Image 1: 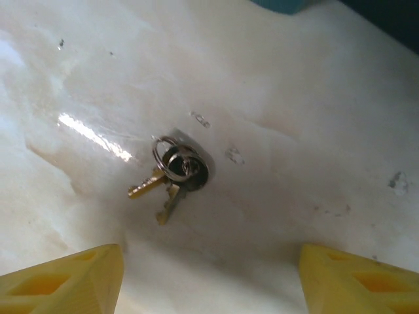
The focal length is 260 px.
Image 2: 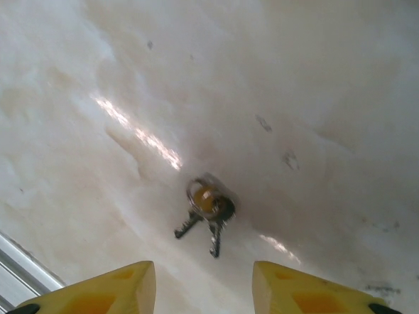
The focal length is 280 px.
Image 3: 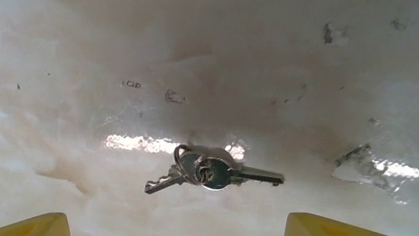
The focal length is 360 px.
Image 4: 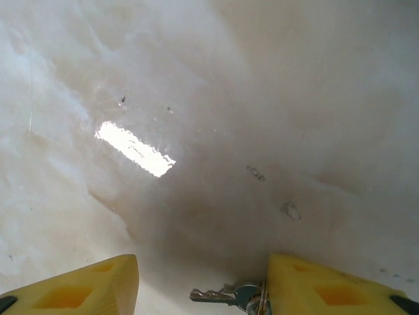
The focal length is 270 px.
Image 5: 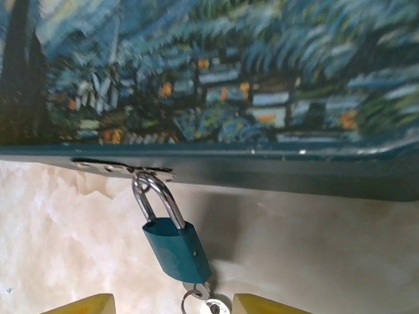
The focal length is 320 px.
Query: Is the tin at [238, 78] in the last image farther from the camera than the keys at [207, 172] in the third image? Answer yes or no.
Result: No.
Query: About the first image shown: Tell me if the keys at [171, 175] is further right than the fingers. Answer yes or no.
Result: No.
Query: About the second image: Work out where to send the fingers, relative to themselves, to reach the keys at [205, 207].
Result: 1mm right, 11mm up, 24mm forward.
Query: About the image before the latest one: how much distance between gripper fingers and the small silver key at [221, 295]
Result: 16mm.
